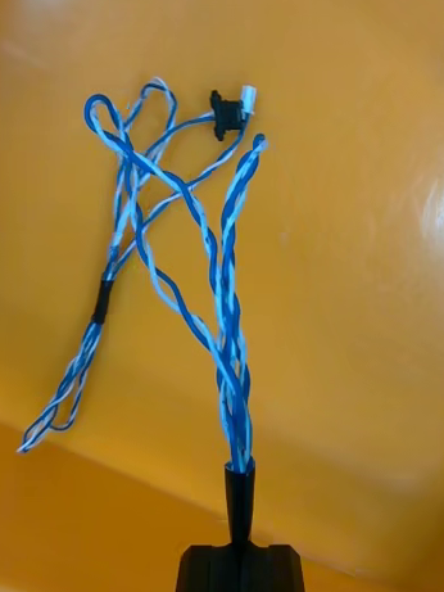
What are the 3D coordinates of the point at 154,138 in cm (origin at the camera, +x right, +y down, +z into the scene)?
(-2.2, -5.3, 17.3)

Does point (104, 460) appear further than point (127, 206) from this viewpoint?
Yes

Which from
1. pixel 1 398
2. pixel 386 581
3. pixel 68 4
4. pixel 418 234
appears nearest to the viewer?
pixel 68 4

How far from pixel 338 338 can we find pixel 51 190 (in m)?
0.119

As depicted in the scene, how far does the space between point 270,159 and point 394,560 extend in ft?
0.643

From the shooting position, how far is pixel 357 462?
0.711ft

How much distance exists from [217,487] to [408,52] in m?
0.184

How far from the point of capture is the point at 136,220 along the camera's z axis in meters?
0.179

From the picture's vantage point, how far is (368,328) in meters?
0.196

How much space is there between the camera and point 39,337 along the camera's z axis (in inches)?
7.77

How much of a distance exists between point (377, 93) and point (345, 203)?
38 millimetres

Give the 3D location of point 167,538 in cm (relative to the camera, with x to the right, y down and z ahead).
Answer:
(-2.2, 9.8, 20.1)

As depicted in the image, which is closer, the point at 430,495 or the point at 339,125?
the point at 339,125

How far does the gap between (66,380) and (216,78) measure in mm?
123

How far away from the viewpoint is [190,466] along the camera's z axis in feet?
0.709

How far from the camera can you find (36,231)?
0.185 metres

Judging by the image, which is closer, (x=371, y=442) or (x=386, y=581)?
(x=371, y=442)

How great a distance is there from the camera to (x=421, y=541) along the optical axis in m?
0.232

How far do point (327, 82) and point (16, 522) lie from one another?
0.184 meters

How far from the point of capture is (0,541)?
0.167 m

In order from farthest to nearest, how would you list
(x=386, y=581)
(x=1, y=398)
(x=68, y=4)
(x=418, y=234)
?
(x=386, y=581) → (x=1, y=398) → (x=418, y=234) → (x=68, y=4)

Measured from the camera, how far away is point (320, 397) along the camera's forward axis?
20.6 centimetres

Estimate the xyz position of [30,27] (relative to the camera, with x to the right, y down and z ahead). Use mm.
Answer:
(-61, -85, 164)
